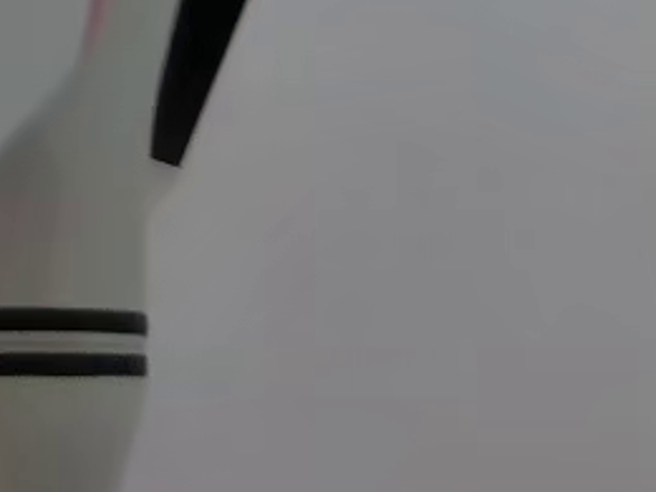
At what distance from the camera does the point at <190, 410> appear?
29.8 inches.
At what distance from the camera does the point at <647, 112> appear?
31.6 inches.
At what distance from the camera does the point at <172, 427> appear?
29.7 inches.
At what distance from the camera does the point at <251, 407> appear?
29.9 inches.
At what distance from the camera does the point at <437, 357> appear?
30.2 inches.
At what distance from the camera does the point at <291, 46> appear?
31.9 inches.
